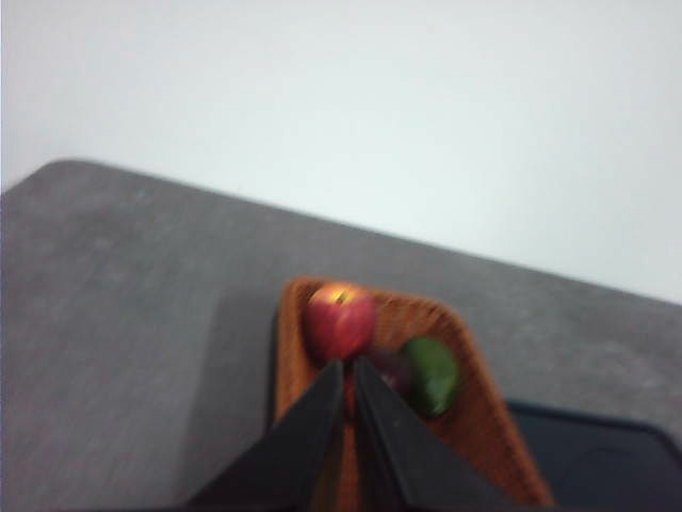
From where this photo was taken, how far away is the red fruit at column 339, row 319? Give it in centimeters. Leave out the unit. 42.8
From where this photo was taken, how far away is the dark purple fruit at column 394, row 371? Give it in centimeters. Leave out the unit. 39.9
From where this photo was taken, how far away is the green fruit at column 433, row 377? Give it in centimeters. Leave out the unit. 42.3
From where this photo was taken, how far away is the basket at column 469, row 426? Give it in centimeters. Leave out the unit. 41.7
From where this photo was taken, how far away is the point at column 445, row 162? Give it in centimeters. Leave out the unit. 74.5
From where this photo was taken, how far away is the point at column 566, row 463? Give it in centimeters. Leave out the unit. 46.4
